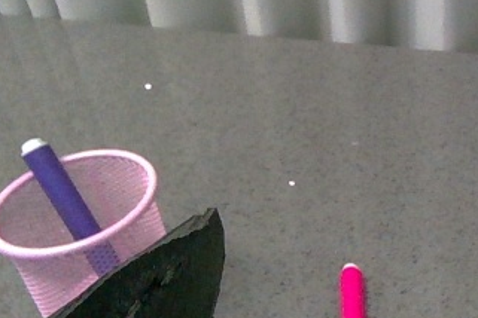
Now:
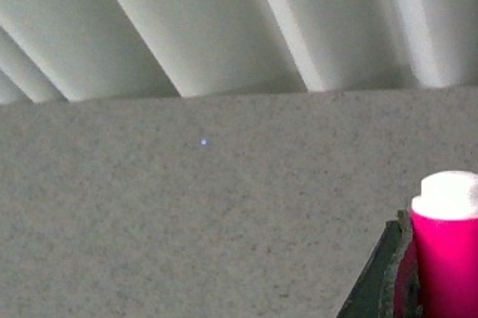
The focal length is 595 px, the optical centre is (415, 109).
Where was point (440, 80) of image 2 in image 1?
[346, 37]
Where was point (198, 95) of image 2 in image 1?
[165, 27]
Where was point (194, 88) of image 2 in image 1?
[164, 19]
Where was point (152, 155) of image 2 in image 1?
[119, 49]
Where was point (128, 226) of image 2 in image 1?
[88, 81]
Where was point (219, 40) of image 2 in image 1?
out of view
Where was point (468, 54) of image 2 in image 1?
[369, 19]
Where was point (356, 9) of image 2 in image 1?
out of view
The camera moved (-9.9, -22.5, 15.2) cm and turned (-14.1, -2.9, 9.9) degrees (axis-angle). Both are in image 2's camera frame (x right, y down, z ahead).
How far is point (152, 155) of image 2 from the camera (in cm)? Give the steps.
In image 1: (119, 49)
Lens distortion: small
Corrected for the turn = (119, 49) rotated by (14.1, 2.9, -9.9) degrees = (124, -50)
Parallax in y = -50 - 155 = -205 px
Pixels from centre = -50 - 109 = -159 px
Depth = (focal length * move down - pixels from centre * move ahead) / parallax = (595 * (-22.5) - (-159) * 15.2) / (-205) = (-13387.5 - (-2416.8)) / (-205) = -10970.7 / (-205) = 53.5 cm
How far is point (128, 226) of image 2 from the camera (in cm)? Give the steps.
In image 1: (88, 81)
Lens distortion: small
Corrected for the turn = (88, 81) rotated by (14.1, 2.9, -9.9) degrees = (104, -11)
Parallax in y = -11 - 226 = -237 px
Pixels from centre = -11 - 109 = -120 px
Depth = (focal length * move down - pixels from centre * move ahead) / parallax = (595 * (-22.5) - (-120) * 15.2) / (-237) = (-13387.5 - (-1824)) / (-237) = -11563.5 / (-237) = 48.8 cm
